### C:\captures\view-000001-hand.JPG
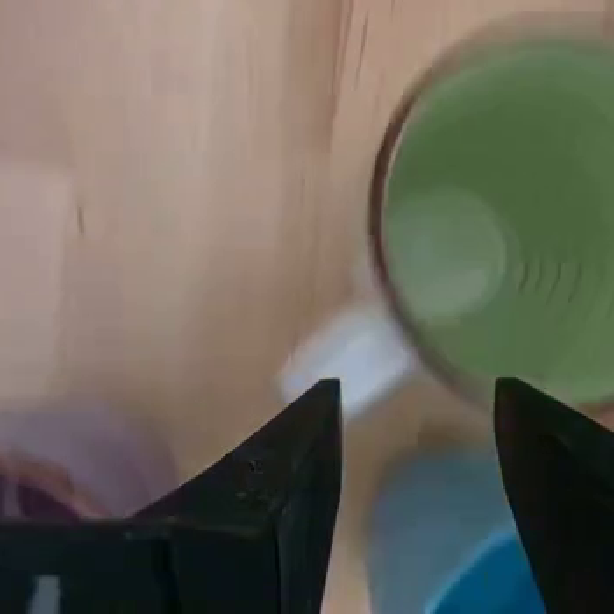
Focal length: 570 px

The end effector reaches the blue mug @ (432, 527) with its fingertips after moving 0.7 centimetres to the right, 6.2 centimetres down and 3.4 centimetres forward.
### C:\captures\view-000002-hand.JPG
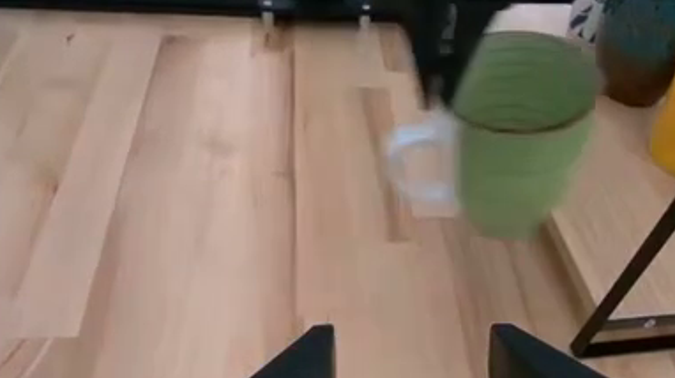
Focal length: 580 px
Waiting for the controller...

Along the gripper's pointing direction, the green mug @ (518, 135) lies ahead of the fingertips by 19.6 centimetres.
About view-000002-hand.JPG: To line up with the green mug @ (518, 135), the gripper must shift right.
